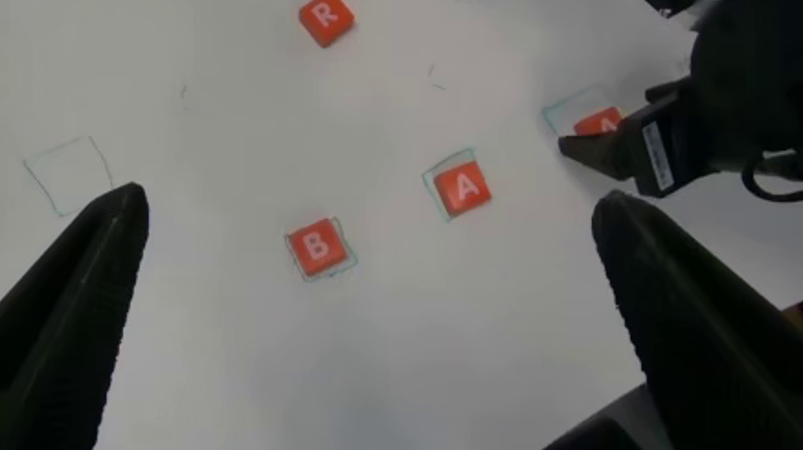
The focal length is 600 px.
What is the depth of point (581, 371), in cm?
41.6
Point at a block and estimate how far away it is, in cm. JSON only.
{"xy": [327, 19], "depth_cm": 43.3}
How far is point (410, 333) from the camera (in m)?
0.412
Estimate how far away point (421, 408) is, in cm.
40.4
